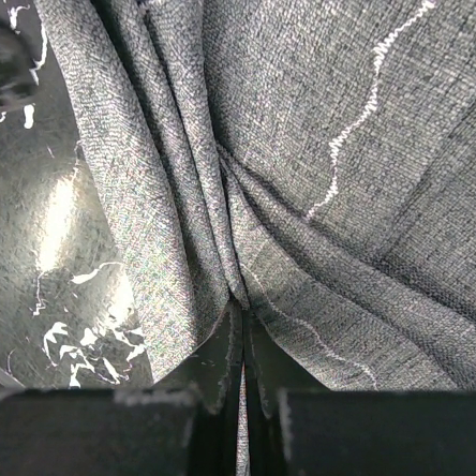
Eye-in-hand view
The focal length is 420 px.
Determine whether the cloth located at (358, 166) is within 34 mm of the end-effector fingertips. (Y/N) N
